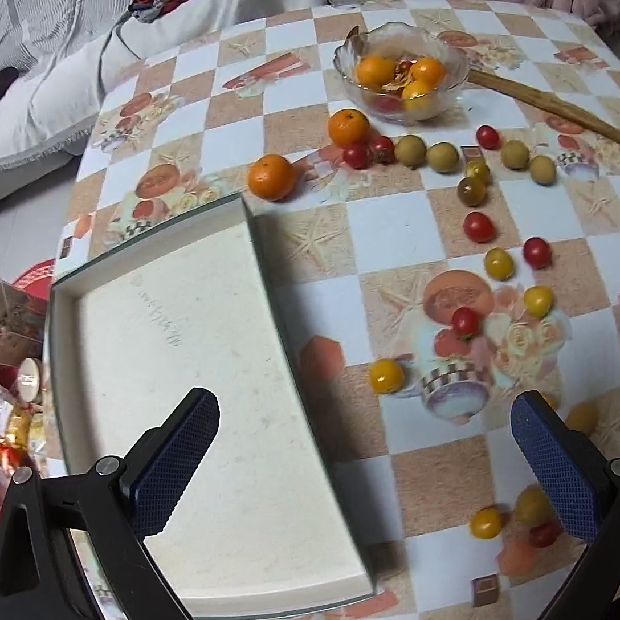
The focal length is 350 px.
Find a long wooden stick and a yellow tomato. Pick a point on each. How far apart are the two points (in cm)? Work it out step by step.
Long wooden stick: pixel (535, 97), depth ≈ 30.3 cm
Yellow tomato: pixel (386, 375), depth ≈ 21.3 cm
Gap across the image ≈ 30.9 cm
Depth gap = 30.3 - 21.3 = 9.0 cm
Distance = √(gap across the image² + depth gap²) = √(30.9² + 9.0²) = 32.2 cm
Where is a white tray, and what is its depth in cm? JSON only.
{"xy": [171, 313], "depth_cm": 24.5}
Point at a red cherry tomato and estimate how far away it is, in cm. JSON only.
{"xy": [478, 226], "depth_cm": 24.4}
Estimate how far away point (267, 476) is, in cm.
20.5
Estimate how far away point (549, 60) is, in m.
0.341
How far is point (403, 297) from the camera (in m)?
0.247
